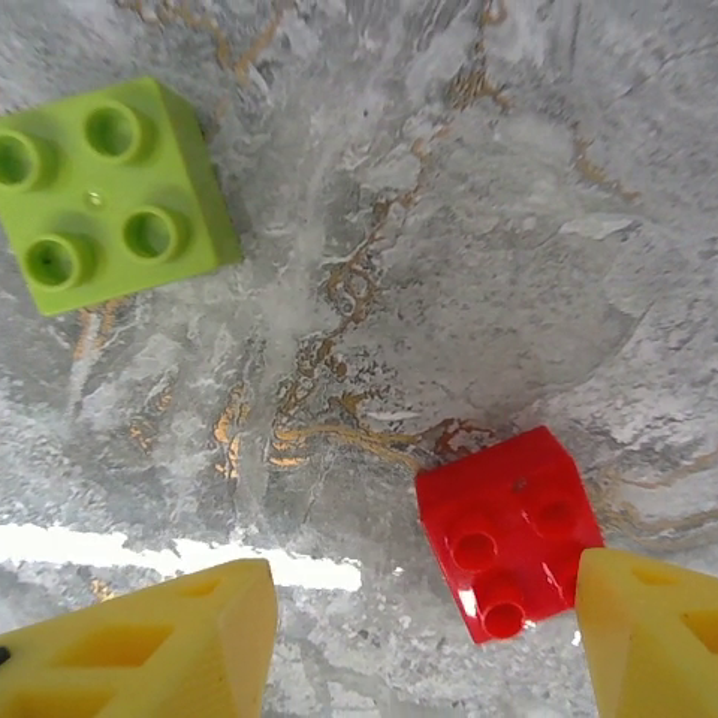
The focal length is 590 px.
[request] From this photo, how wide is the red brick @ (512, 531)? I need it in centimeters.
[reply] 3.1 cm or so.
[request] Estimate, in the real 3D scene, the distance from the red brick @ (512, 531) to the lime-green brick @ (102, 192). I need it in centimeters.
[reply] My estimate is 9.4 cm.
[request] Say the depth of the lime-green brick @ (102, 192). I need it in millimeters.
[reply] Estimated at 93 mm.
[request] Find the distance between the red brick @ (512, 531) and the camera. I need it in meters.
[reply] Roughly 0.113 m from the viewpoint.
